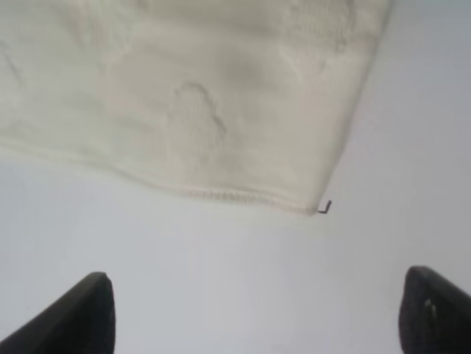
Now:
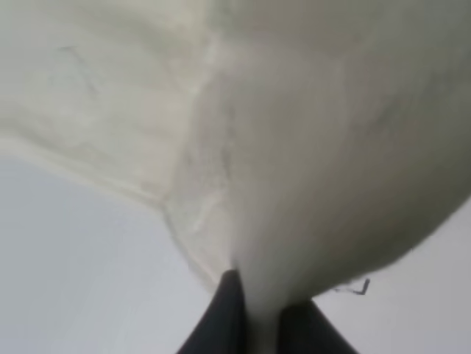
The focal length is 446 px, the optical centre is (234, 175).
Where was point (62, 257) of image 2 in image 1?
[57, 202]
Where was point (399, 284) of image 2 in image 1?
[362, 211]
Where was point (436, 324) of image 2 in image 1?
[387, 241]
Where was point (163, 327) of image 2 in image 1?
[157, 260]
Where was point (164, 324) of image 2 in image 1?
[158, 257]
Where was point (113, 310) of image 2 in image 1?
[109, 248]
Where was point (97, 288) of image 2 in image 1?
[93, 230]
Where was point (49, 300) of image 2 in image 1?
[42, 243]
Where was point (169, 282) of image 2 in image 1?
[165, 221]
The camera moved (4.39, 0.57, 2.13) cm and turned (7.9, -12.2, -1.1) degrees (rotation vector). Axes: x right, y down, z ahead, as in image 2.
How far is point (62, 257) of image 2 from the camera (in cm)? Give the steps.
In image 1: (57, 202)
Lens distortion: small
Without the rotation = (57, 202) rotated by (-7.9, 12.2, 1.1) degrees = (157, 259)
Shift in x = 157 - 62 = 95 px
Pixels from centre = 157 - 234 = -77 px
Depth = (focal length * move right - pixels from centre * move ahead) / shift = (446 * 4.39 - (-77) * 2.13) / 95 = (1957.94 - (-164.01)) / 95 = 2121.95 / 95 = 22.3 cm
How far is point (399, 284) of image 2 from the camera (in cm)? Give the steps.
In image 1: (362, 211)
Lens distortion: small
Without the rotation = (362, 211) rotated by (-7.9, 12.2, 1.1) degrees = (476, 284)
Shift in x = 476 - 399 = 77 px
Pixels from centre = 476 - 234 = 242 px
Depth = (focal length * move right - pixels from centre * move ahead) / shift = (446 * 4.39 - 242 * 2.13) / 77 = (1957.94 - 515.46) / 77 = 1442.48 / 77 = 18.7 cm
